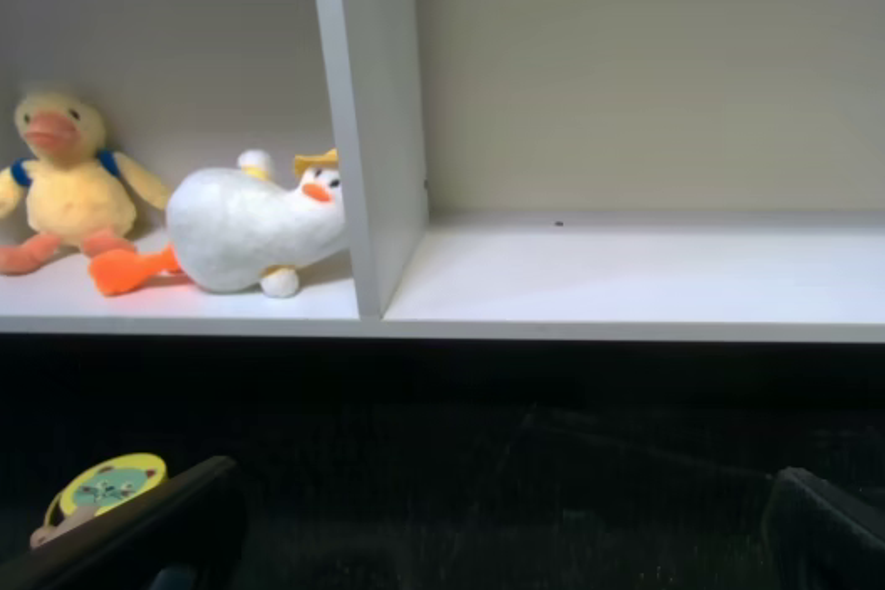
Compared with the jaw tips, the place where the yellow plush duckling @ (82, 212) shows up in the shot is higher.
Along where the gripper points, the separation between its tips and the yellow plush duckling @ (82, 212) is 298 millimeters.
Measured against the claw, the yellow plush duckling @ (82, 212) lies left.
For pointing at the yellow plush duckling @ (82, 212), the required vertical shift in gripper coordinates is down.
